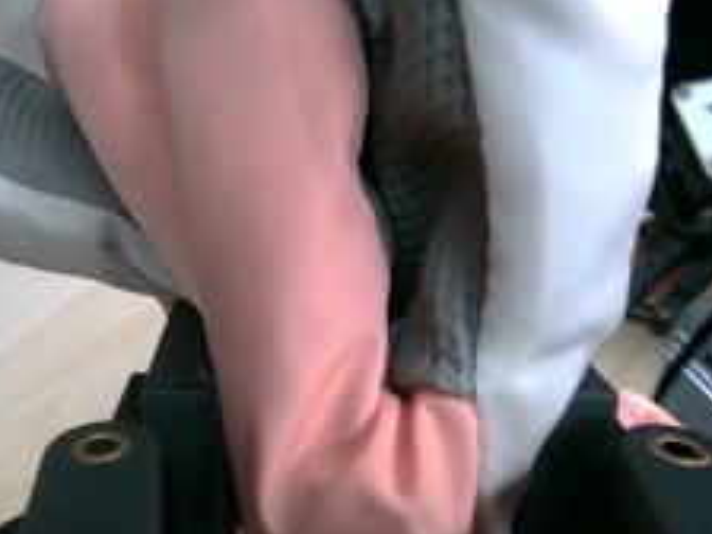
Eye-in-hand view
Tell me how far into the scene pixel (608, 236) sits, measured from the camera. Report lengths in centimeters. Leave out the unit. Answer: 6.9
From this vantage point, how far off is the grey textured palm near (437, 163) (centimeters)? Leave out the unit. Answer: 7.2
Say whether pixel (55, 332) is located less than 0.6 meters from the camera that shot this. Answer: Yes.
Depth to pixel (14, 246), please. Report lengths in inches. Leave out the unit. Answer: 3.3
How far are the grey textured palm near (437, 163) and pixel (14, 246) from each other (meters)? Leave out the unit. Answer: 0.054
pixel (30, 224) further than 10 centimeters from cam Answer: No.
